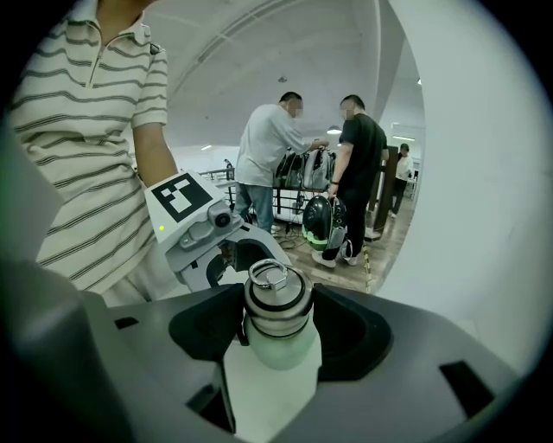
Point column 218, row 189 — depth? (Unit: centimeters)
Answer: 14.6 centimeters
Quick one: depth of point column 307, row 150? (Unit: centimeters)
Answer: 107.2 centimeters
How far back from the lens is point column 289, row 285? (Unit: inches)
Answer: 3.3 inches
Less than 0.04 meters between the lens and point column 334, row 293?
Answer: no
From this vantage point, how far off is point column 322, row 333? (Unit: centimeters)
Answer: 7.3 centimeters
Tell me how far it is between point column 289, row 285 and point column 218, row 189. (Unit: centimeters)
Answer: 12.9 centimeters
